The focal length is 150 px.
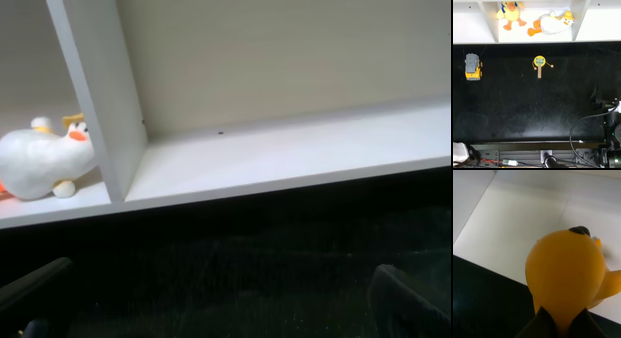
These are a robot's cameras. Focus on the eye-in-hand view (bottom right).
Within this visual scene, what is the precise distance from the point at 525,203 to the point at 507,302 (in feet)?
0.620

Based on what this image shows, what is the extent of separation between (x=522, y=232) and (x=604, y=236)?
11.7cm

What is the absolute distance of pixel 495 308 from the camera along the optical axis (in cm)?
30.8

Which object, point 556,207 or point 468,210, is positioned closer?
point 556,207

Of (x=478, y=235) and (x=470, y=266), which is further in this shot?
(x=470, y=266)

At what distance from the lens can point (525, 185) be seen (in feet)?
0.858

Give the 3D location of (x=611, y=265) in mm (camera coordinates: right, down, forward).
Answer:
(91, 15, 175)

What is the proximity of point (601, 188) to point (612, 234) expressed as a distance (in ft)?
0.251

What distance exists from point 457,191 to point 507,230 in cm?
10.0

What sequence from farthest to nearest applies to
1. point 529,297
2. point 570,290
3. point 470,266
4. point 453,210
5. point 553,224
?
1. point 470,266
2. point 529,297
3. point 453,210
4. point 553,224
5. point 570,290

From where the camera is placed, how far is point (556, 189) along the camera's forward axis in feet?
0.783

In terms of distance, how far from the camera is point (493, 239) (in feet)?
0.800

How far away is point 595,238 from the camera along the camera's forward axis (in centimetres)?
19.2

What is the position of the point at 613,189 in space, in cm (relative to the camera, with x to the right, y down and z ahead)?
(11.1, -9.3, 20.7)

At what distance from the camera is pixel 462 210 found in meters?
0.266

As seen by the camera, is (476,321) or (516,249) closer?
(516,249)

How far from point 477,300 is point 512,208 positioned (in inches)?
7.99

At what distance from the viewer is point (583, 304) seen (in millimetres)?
74

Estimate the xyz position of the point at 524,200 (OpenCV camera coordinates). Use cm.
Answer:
(-1.9, -8.7, 25.1)

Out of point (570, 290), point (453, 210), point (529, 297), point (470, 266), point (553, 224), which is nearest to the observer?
point (570, 290)

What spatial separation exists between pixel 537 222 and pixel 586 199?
0.262 feet

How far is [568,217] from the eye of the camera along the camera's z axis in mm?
215

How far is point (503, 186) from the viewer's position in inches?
10.87
